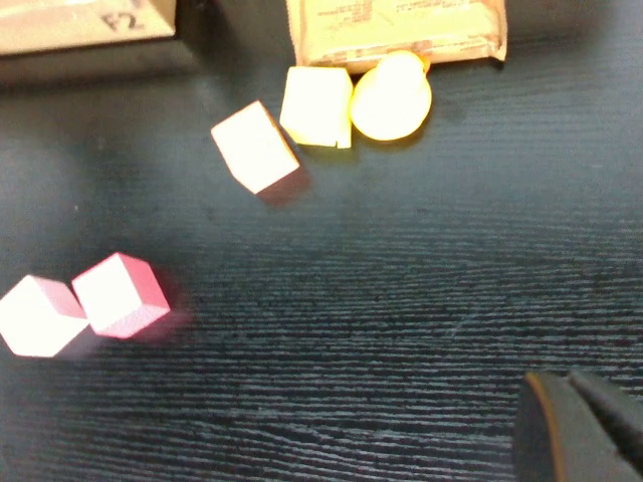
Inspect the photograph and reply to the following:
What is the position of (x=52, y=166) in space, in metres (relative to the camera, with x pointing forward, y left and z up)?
(0.439, 0.191, 0.063)

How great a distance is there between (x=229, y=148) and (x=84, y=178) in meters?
0.124

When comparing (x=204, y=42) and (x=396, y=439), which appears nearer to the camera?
(x=396, y=439)

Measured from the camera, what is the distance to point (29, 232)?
431mm

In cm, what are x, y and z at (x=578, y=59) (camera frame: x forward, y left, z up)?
(37.4, -15.7, 11.9)

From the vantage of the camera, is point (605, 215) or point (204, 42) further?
point (204, 42)

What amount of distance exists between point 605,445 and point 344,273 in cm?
29.0

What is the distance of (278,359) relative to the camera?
1.224 feet

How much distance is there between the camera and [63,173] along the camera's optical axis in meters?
0.436

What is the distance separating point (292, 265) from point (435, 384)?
11.2cm

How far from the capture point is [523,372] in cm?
34.2

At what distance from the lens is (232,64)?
426 mm

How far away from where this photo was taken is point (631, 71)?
1.199 feet

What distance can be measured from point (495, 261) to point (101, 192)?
26.7 centimetres

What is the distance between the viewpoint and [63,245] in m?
0.423

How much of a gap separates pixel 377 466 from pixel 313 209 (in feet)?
0.523

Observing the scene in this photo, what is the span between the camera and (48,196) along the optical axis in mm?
434

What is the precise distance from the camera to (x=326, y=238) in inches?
15.10

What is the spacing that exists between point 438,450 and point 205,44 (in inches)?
12.27

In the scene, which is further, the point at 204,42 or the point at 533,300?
the point at 204,42

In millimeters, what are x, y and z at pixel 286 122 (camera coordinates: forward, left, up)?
(372, 20, 81)
